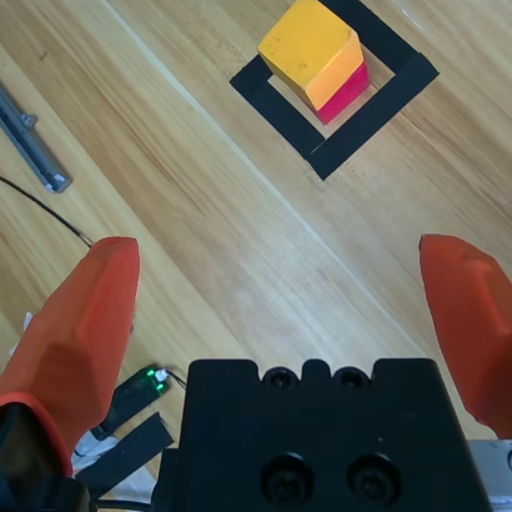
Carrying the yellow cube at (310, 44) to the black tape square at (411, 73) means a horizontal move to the right in the frame.
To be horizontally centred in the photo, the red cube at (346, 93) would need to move left.
